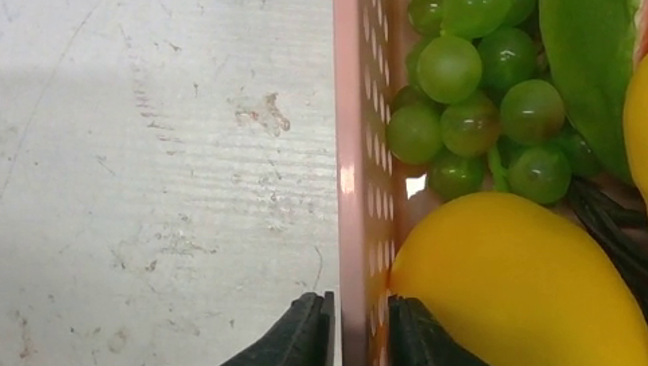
**Which is at less depth: the point at x=82, y=160 or the point at x=313, y=330?**
the point at x=313, y=330

**Which is at less depth: the point at x=191, y=338 or the point at x=552, y=326?**
the point at x=552, y=326

**Which is at less depth: the point at x=593, y=317 or the point at x=377, y=47?**
the point at x=593, y=317

**is the point at x=635, y=258 closer than 80 mm to the camera**
no

**What's the straight distance from the point at x=593, y=317 over to the point at x=552, y=326?**
11 mm

**How far is the point at x=635, y=258 located from the point at x=191, y=338?**
160 mm

